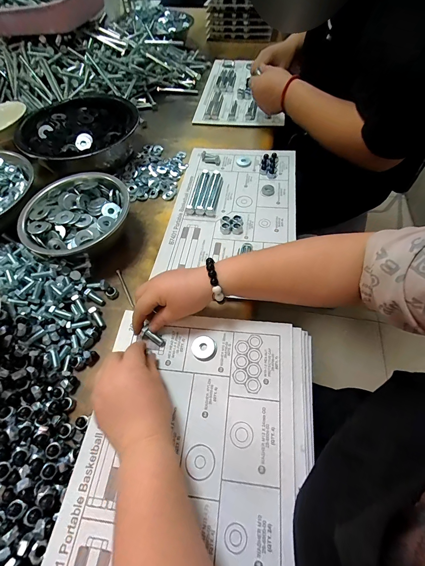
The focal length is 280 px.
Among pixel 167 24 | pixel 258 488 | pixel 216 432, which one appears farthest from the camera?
pixel 167 24

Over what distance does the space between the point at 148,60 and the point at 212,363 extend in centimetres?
82.7

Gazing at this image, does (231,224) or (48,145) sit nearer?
(231,224)

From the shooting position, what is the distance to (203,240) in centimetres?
48.7

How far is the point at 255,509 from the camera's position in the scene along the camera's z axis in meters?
0.269

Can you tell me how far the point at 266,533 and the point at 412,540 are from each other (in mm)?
149

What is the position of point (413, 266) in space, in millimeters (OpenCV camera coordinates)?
(174, -14, 246)

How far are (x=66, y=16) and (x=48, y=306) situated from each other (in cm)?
80.2

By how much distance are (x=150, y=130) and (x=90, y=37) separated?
0.285 m

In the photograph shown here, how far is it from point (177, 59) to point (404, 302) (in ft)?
3.015

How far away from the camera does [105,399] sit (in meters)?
0.263

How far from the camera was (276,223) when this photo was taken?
0.501 m

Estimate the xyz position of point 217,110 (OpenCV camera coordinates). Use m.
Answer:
(0.013, -0.441, 0.721)

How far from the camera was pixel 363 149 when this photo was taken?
0.512 m

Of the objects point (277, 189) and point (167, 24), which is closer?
point (277, 189)

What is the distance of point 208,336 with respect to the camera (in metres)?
0.361

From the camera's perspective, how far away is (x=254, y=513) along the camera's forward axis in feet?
0.877

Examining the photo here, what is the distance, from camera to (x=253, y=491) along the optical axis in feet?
0.907

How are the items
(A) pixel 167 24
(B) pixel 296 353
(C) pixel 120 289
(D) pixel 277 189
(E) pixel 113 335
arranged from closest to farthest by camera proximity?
(B) pixel 296 353 < (E) pixel 113 335 < (C) pixel 120 289 < (D) pixel 277 189 < (A) pixel 167 24

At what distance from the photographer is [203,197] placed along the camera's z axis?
0.532 meters

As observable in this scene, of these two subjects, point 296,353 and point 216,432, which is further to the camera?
point 296,353

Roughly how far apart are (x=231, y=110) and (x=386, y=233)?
59.5 centimetres

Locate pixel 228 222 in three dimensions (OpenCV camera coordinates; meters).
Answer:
(0.028, -0.105, 0.494)
